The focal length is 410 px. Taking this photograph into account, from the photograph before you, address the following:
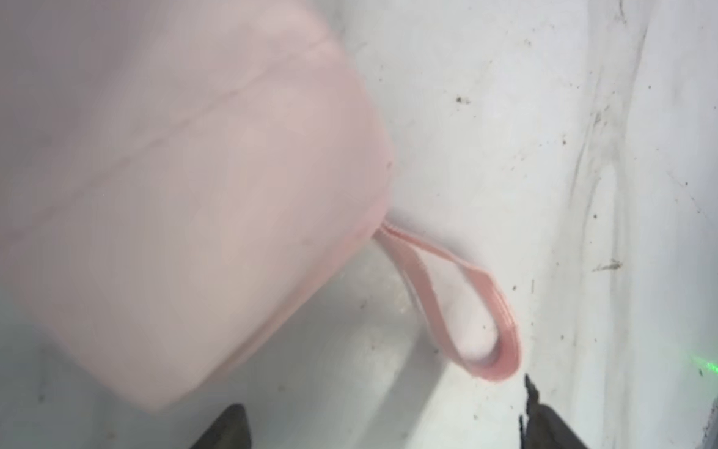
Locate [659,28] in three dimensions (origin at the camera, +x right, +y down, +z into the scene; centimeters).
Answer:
(10.9, -6.6, 13.5)

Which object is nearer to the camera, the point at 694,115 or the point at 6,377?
the point at 6,377

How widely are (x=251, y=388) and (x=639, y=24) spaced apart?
6.41 inches

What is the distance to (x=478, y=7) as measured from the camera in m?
0.113

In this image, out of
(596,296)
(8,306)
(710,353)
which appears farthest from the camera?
(710,353)

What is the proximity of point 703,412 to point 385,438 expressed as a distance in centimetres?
13.8

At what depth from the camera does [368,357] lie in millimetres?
112

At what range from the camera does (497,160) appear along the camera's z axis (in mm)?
119

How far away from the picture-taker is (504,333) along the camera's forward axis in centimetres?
12.5

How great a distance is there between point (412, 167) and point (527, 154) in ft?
0.129

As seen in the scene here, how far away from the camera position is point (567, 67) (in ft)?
0.408

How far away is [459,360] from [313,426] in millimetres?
44

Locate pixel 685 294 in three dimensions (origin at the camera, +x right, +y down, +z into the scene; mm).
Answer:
(125, 25, 149)

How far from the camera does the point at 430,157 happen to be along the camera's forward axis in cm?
11.3

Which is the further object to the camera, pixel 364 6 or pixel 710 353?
pixel 710 353

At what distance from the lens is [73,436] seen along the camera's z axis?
94 mm

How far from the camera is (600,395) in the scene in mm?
139

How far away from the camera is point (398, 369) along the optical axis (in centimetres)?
11.5

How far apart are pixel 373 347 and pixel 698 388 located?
0.140m

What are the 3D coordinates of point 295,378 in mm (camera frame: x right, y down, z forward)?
(-15, 35, 107)

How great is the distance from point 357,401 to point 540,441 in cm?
4.7

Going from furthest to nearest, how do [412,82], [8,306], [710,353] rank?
[710,353], [412,82], [8,306]

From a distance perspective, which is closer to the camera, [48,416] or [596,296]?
[48,416]
